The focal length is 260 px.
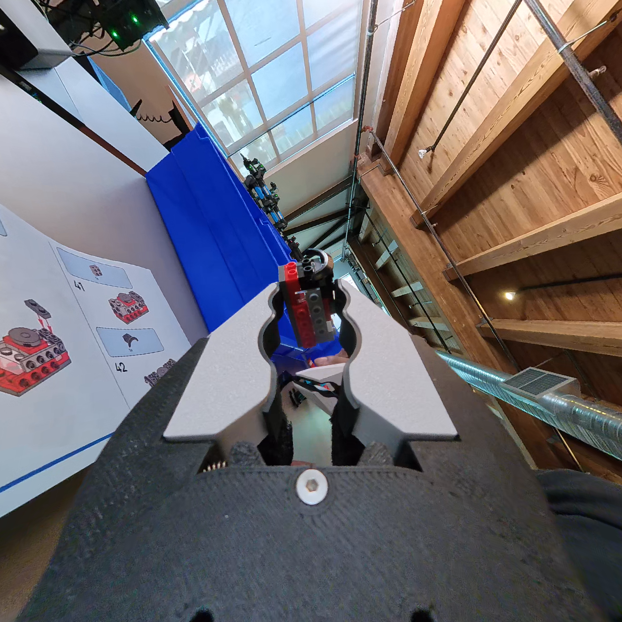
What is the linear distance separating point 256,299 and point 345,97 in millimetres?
4793

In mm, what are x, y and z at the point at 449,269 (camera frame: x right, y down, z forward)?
(2527, -754, 4761)

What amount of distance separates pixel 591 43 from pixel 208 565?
308.5cm

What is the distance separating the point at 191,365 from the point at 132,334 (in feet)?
0.430

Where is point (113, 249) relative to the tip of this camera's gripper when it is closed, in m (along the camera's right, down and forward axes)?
(-0.162, -0.034, 0.061)

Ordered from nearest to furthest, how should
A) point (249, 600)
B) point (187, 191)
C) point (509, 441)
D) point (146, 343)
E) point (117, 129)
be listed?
1. point (249, 600)
2. point (509, 441)
3. point (146, 343)
4. point (187, 191)
5. point (117, 129)

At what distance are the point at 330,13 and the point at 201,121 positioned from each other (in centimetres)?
169.3

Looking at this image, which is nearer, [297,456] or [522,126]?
[297,456]

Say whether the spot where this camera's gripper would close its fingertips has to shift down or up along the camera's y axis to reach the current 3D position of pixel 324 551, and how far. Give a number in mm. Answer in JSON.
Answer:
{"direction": "down", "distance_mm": 55}

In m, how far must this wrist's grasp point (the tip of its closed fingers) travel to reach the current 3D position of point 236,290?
0.148

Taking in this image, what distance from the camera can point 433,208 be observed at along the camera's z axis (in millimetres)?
4256

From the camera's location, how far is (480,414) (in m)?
0.068

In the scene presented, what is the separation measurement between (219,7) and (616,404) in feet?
19.553

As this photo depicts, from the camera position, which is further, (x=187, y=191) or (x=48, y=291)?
(x=187, y=191)

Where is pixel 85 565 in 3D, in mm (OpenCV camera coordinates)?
(-38, 43, 44)

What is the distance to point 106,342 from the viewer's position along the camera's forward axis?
153mm

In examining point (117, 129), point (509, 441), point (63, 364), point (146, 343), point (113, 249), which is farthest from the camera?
point (117, 129)

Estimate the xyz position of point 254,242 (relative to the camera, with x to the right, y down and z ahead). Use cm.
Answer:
(-6.0, -7.3, 28.0)

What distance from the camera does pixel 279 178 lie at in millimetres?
4564

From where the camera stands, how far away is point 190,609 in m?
0.038

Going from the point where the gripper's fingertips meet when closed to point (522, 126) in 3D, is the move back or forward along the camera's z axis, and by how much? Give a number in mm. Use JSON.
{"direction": "forward", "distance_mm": 2410}

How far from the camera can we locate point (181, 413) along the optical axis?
0.223ft

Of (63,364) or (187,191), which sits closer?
(63,364)

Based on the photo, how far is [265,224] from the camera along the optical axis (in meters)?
0.535

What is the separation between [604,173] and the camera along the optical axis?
2152 millimetres

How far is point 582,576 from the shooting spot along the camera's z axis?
0.690 ft

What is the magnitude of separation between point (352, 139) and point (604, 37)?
3.399m
